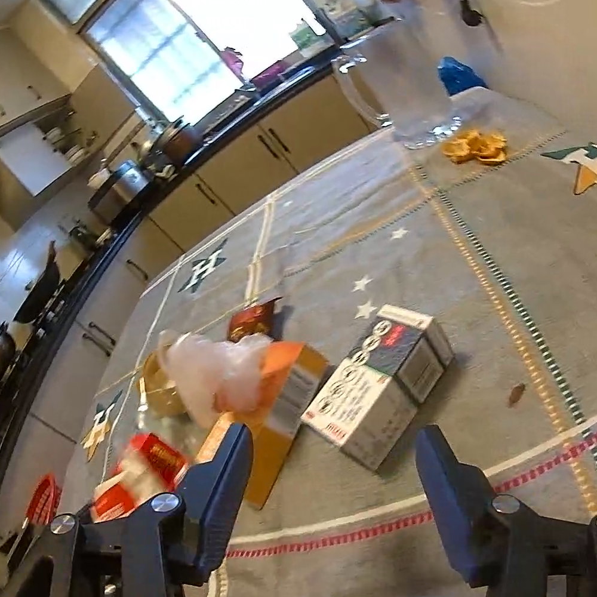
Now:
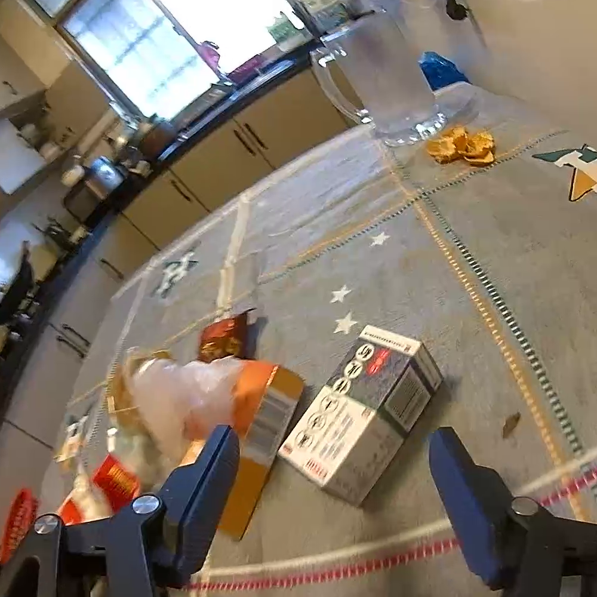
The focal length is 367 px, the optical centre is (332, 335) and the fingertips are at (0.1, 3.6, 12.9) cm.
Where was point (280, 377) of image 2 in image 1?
[304, 355]
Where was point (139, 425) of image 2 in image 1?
[168, 405]
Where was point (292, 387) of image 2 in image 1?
[316, 366]
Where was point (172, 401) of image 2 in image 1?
[203, 374]
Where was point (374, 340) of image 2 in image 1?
[390, 317]
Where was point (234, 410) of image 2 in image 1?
[261, 385]
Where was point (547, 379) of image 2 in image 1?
[550, 354]
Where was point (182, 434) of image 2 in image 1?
[212, 407]
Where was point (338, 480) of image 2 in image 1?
[355, 442]
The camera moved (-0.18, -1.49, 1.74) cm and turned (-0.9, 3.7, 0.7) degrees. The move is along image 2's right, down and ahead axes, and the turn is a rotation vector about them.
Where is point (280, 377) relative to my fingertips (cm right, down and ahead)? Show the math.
In image 1: (304, 355)
Lens distortion: small
Without the rotation = (304, 355) rotated by (0.9, -3.7, -0.7) degrees = (280, 350)
Shift in y = 350 - 377 = -27 px
Pixels from centre = 350 - 335 = 15 px
Depth = (focal length * move down - pixels from centre * move ahead) / shift = (367 * (-1.49) - 15 * 1.74) / (-27) = (-546.83 - 26.1) / (-27) = -572.93 / (-27) = 21.2 cm
Right of the camera = (x - centre x) * depth / focal length = (280 - 332) * 21.2 / 367 = -3.0 cm
Down from the camera = (y - centre y) * depth / focal length = (377 - 335) * 21.2 / 367 = 2.4 cm
Offset = (right, down, depth) - fingertips = (-3.0, 2.4, 21.2) - (0.1, 3.6, 12.9) = (-3.1, -1.2, 8.3) cm
Is that point where the fingertips would close? no
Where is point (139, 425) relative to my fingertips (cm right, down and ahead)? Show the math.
In image 1: (168, 405)
Lens distortion: too large to triangulate
Estimated depth ≈ 24.5 cm
Right of the camera ≈ -14.7 cm
Down from the camera ≈ 6.9 cm
Offset = (right, down, depth) - fingertips = (-14.7, 6.9, 24.5) - (0.1, 3.6, 12.9) = (-14.8, 3.3, 11.6) cm
Is that point where the fingertips would close? no
